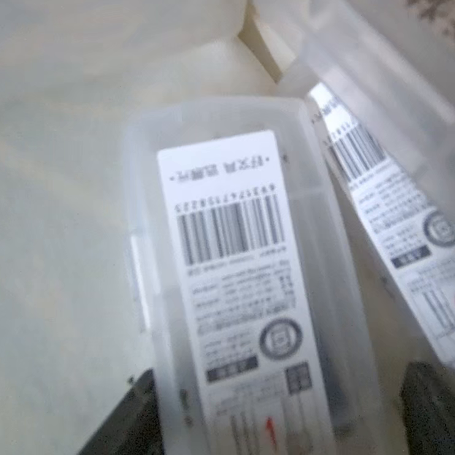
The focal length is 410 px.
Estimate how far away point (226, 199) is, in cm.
9.2
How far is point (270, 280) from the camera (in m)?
0.091
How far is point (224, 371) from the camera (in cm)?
8.5
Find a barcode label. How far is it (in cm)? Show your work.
Pixel: (228, 230)
Opposite edges: (182, 241), (280, 218)
Apparent size = √((280 - 182)² + (241 - 218)²) = 101 px
True size ≈ 2.2 cm
Distance = focal length · true size / apparent size = 410 · 2.2 / 101 = 8.9 cm
